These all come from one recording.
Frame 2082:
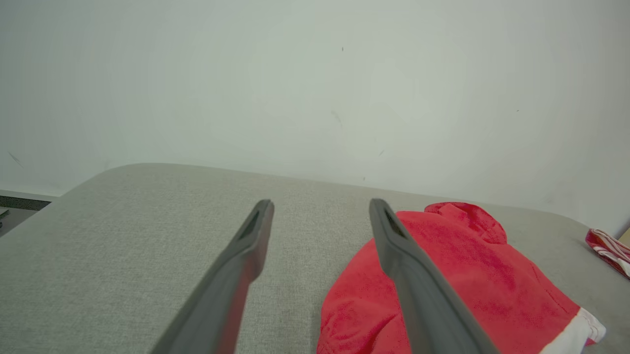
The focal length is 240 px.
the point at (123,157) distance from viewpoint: 0.66 m
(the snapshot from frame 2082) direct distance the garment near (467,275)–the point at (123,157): 0.82 m
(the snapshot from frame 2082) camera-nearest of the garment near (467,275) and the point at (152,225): The garment near (467,275)
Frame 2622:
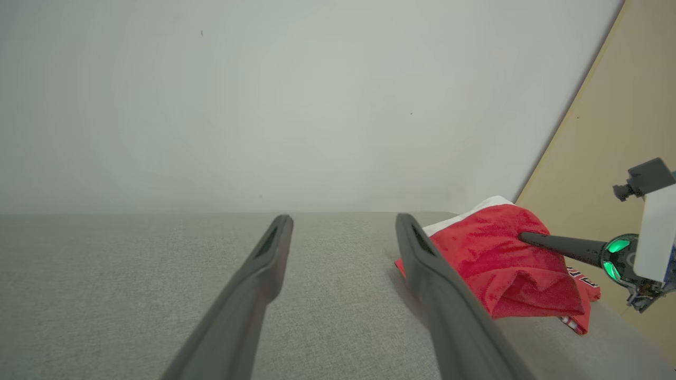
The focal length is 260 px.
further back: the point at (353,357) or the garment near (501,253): The garment near (501,253)
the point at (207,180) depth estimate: 0.56 m
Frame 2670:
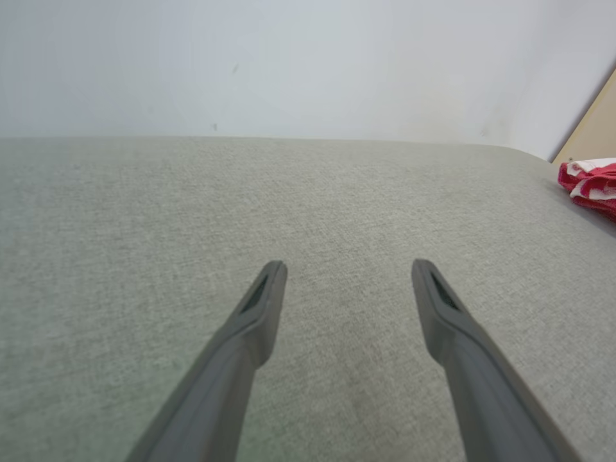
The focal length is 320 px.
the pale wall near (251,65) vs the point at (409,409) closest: The point at (409,409)
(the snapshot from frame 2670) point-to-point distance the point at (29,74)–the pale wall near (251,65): 0.26 m
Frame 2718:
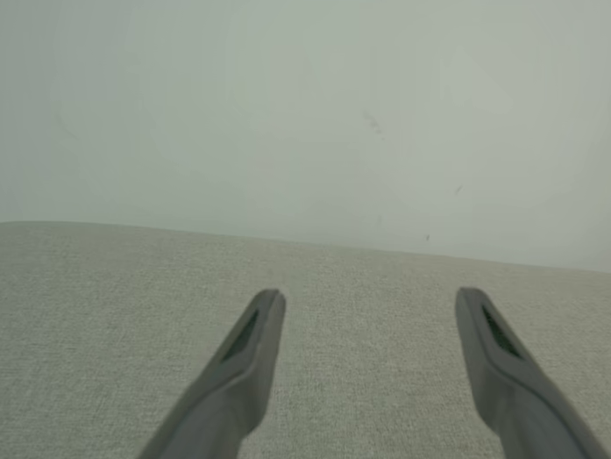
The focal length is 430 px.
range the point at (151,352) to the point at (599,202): 0.65 m
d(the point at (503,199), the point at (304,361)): 0.48 m
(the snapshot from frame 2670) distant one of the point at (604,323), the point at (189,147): The point at (189,147)
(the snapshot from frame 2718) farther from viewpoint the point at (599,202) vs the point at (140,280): The point at (599,202)
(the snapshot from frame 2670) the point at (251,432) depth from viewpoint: 0.09 m
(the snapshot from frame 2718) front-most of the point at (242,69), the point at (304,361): The point at (304,361)
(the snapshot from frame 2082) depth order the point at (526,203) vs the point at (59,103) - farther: The point at (526,203)
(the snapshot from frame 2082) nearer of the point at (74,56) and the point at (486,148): The point at (74,56)
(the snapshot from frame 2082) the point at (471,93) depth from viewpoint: 0.60 m
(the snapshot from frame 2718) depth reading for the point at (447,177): 0.61 m
